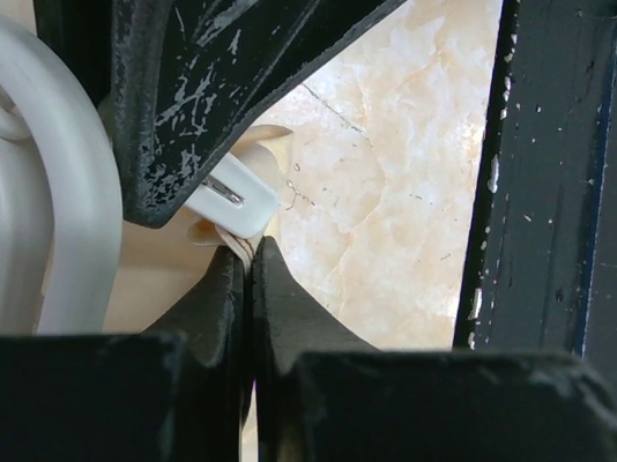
Is the white clip @ <233, 199> left or right of the gripper, and by how much?
Left: 0.4 cm
what depth is the white clip @ <233, 199> at
11.3 cm
